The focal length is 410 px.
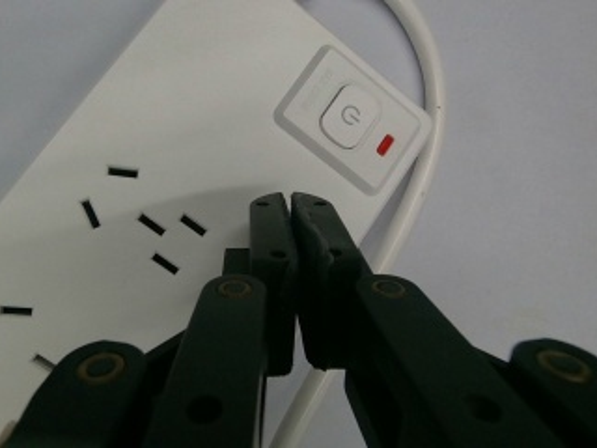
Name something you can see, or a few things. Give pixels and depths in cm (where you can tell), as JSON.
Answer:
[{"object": "red light", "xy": [385, 144], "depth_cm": 12.3}, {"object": "white power strip", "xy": [144, 168], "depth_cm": 10.5}, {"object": "white cable", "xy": [433, 96]}]

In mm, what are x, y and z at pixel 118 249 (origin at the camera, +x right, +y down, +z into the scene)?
(-48, 7, 103)

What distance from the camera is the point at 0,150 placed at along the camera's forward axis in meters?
0.12

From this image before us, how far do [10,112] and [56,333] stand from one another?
0.233 feet

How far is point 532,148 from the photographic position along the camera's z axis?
6.75 inches

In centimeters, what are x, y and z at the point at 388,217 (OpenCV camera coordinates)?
(3.2, -0.2, 15.1)

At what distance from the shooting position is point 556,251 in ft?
0.57

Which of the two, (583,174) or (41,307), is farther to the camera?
(583,174)

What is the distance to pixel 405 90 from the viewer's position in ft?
0.51

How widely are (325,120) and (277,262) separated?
0.188 ft

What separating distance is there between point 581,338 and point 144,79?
0.633 feet

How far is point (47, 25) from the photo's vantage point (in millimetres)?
120

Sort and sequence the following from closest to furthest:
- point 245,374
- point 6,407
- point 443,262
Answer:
point 245,374 → point 6,407 → point 443,262

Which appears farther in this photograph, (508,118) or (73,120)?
(508,118)

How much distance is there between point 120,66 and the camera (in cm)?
10.4

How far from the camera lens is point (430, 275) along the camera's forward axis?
15.7 centimetres

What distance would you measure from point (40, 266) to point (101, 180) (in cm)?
2.7

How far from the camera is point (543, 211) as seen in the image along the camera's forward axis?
0.17 meters
